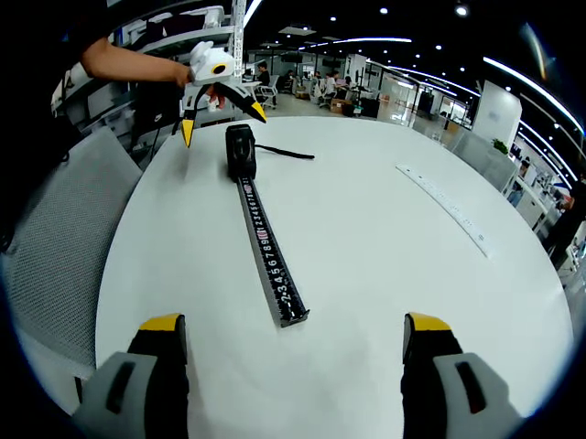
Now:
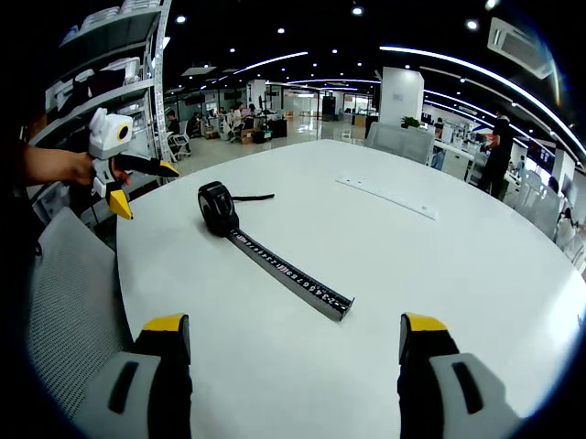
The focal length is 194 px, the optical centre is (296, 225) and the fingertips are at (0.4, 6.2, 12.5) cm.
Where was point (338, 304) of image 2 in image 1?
[290, 306]
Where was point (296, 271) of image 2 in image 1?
[273, 242]
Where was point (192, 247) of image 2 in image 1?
[203, 184]
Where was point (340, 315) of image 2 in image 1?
[282, 322]
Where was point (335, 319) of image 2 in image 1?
[276, 323]
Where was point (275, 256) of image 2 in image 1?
[265, 217]
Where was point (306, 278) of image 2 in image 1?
[277, 256]
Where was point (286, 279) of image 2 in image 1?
[256, 247]
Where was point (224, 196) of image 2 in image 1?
[243, 139]
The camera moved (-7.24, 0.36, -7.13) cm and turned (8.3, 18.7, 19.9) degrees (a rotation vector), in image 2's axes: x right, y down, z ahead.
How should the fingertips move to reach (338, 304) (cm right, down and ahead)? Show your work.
Same point in image 1: (290, 306)
Lens distortion: small
Without the rotation = (290, 306) rotated by (-8.3, -18.7, -19.9) degrees = (260, 354)
Parallax in x = 260 - 338 = -78 px
Pixels from centre = 260 - 296 = -36 px
Depth = (focal length * move right - pixels from centre * move ahead) / parallax = (194 * (-7.24) - (-36) * (-7.13)) / (-78) = (-1404.56 - 256.68) / (-78) = -1661.24 / (-78) = 21.3 cm
Right of the camera: about 5.0 cm
Down from the camera: about 9.3 cm
Offset = (right, down, depth) - fingertips = (5.0, 9.3, 21.3) - (0.4, 6.2, 12.5) = (4.6, 3.1, 8.8) cm
Is that point where the fingertips would close? no
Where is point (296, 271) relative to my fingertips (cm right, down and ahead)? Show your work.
Same point in image 1: (273, 242)
Lens distortion: small
Without the rotation = (273, 242) rotated by (-8.3, -18.7, -19.9) degrees = (217, 293)
Parallax in x = 217 - 296 = -79 px
Pixels from centre = 217 - 296 = -79 px
Depth = (focal length * move right - pixels from centre * move ahead) / parallax = (194 * (-7.24) - (-79) * (-7.13)) / (-79) = (-1404.56 - 563.27) / (-79) = -1967.83 / (-79) = 24.9 cm
Right of the camera = (x - centre x) * depth / focal length = (296 - 296) * 24.9 / 194 = 0.0 cm
Down from the camera = (y - centre y) * depth / focal length = (271 - 225) * 24.9 / 194 = 5.9 cm
Offset = (right, down, depth) - fingertips = (0.0, 5.9, 24.9) - (0.4, 6.2, 12.5) = (-0.4, -0.3, 12.4) cm
Is that point where the fingertips would close? no
